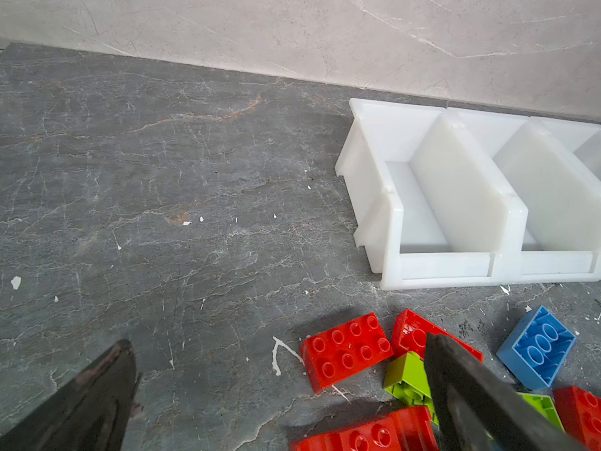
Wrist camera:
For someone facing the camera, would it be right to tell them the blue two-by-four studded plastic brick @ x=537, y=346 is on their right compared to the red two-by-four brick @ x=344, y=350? No
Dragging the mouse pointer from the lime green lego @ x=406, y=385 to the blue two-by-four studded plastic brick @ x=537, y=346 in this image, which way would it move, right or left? Right
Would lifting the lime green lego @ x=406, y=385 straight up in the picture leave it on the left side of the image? No
